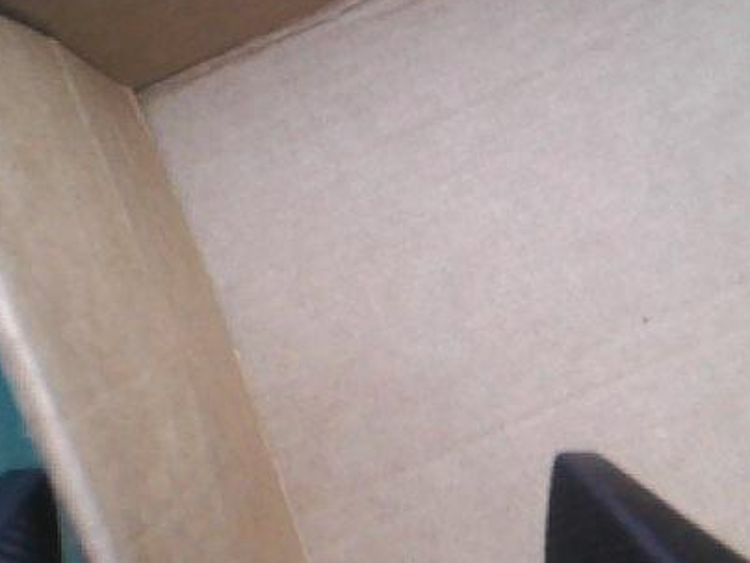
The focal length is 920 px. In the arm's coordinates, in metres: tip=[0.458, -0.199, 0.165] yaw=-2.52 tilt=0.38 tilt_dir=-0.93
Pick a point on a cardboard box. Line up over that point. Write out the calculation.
Cardboard box: pixel (359, 199)
Where the gripper would land: (302, 433)
Offset right in the picture ≈ 0.014 m
Offset up in the picture ≈ 0.052 m
Picture right, in the arm's axes = (cos(yaw), sin(yaw)) = (cos(-2.52), sin(-2.52)) = (-0.813, -0.582)
Picture up, in the arm's axes = (-sin(yaw), cos(yaw)) = (0.582, -0.813)
Move = offset right × picture right + offset up × picture up = 0.014 × (-0.813, -0.582) + 0.052 × (0.582, -0.813) = (0.019, -0.050) m
Target = tip + move = (0.458, -0.199) + (0.019, -0.050) = (0.477, -0.249) m
Distance to move = √(0.019² + (-0.050)²) = 0.053 m
Lined up to begin with (within 0.02 m)? 0.053 ≥ 0.02, so no
